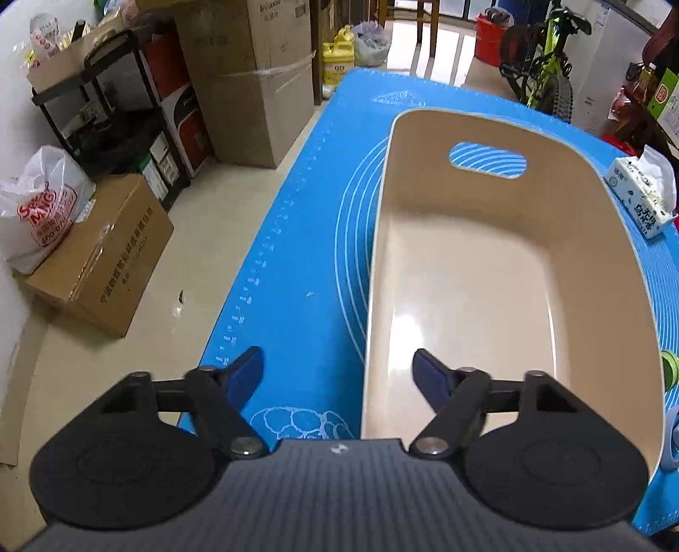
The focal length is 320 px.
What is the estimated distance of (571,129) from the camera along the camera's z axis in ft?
1.457

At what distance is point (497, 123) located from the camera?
0.234m

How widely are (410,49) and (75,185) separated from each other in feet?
6.595

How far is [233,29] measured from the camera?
1.907ft

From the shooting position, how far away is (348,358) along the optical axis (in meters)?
0.252

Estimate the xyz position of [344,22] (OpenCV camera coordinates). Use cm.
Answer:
(1.9, -141.3, 133.0)

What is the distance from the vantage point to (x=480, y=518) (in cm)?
3.7

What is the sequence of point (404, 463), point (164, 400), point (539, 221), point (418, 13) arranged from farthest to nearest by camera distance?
point (418, 13), point (539, 221), point (164, 400), point (404, 463)

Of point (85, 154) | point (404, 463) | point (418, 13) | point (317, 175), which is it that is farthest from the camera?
point (418, 13)

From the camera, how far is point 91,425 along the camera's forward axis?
0.053m

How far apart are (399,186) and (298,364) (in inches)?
7.36

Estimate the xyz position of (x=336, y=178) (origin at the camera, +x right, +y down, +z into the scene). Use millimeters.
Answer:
(-6, -114, 351)

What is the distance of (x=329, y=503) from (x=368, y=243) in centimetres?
27.5

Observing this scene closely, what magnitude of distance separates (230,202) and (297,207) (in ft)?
2.339

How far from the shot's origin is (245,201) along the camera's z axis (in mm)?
954

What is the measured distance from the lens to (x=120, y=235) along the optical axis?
0.657 metres

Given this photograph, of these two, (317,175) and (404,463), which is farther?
(317,175)

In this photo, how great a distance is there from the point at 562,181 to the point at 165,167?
40.29 inches

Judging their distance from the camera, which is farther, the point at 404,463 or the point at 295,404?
the point at 295,404

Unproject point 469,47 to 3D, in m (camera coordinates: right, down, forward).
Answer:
(0.982, -1.771, 1.807)

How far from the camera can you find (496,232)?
0.313m

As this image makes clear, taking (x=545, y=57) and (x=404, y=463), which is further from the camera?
(x=545, y=57)

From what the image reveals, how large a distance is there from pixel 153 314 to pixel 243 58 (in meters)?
0.737
